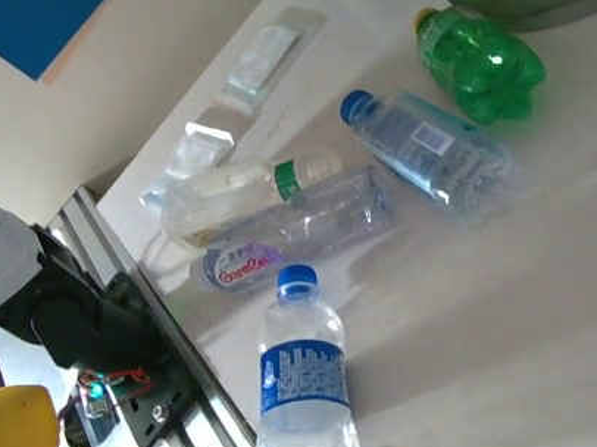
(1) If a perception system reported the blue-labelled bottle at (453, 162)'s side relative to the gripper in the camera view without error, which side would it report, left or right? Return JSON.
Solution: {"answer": "right"}
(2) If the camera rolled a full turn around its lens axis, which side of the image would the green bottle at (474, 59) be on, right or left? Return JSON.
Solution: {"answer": "right"}
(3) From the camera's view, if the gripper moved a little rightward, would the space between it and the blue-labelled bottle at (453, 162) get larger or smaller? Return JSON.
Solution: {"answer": "smaller"}
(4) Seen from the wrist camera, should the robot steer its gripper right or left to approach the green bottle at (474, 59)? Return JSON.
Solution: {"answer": "right"}
